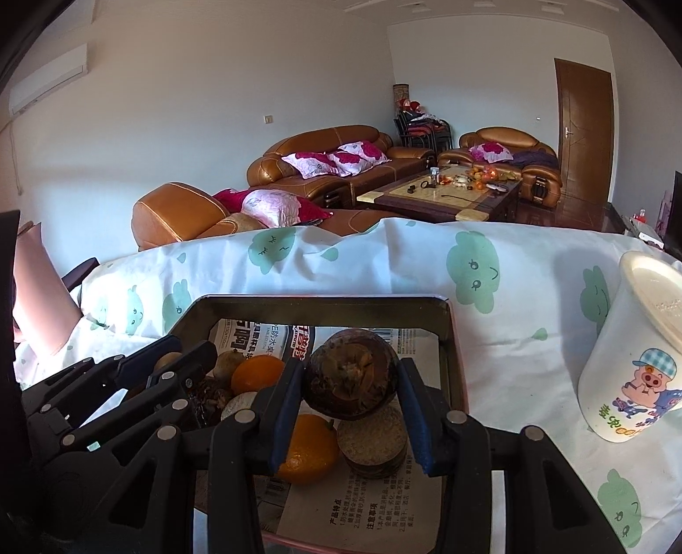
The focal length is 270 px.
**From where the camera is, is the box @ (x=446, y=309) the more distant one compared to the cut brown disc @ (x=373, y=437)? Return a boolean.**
True

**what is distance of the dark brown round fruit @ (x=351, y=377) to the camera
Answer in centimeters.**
10.1 cm.

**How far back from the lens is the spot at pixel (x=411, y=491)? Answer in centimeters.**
10.3 cm.

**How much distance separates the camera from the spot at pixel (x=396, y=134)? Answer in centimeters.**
390.3 cm.

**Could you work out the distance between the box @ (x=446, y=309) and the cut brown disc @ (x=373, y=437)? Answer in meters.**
0.091 m.

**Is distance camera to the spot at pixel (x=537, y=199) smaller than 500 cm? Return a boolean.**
True

